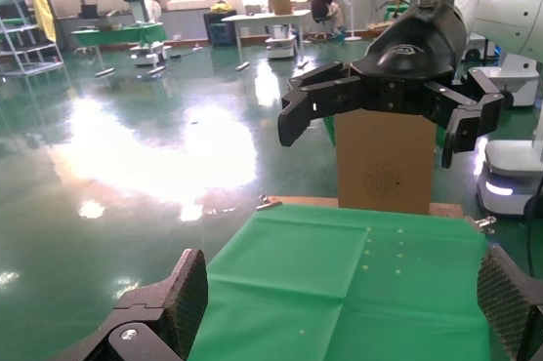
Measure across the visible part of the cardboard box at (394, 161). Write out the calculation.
Physical span ≈ 41.1 cm
Edge pixels: (337, 157), (433, 165)
Span in pixels = √((433 - 337)² + (165 - 157)²) = 96 px
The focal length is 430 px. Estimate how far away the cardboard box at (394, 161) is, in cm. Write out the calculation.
Depth = focal length · physical span / span in pixels = 430 · 41.1 / 96 = 184.1 cm
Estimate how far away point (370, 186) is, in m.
1.90
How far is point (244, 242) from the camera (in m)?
1.02
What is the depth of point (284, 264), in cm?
94.5
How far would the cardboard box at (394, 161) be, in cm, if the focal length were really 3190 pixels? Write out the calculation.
Depth = focal length · physical span / span in pixels = 3190 · 41.1 / 96 = 1365.7 cm
